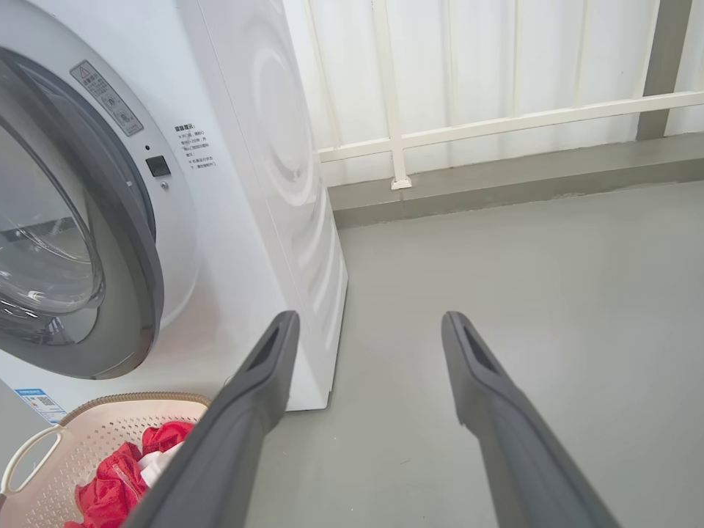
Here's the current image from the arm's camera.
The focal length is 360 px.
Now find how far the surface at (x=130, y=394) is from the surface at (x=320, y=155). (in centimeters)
105.7

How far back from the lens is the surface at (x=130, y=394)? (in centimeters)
59.7

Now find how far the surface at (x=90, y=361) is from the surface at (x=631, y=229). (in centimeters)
130.0

